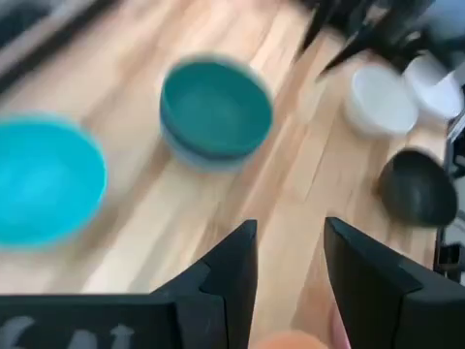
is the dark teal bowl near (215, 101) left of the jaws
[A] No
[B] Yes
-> B
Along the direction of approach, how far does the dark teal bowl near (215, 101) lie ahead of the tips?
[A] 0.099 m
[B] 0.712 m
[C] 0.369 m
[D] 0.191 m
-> C
